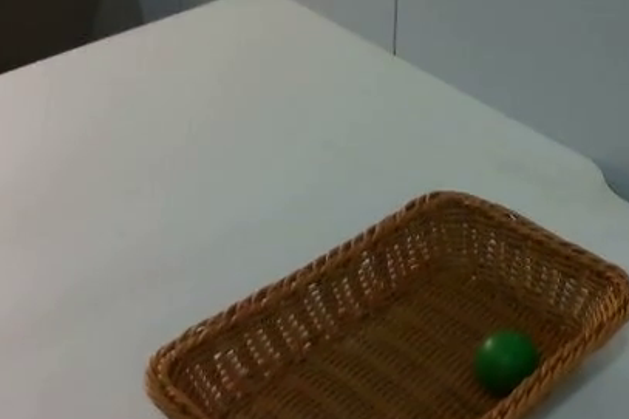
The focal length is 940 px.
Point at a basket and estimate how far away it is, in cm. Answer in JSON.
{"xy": [331, 379], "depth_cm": 64.0}
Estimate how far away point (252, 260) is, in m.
0.74
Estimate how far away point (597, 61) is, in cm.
84.5
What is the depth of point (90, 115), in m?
0.88
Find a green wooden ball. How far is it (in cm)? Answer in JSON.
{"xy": [507, 356], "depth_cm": 61.4}
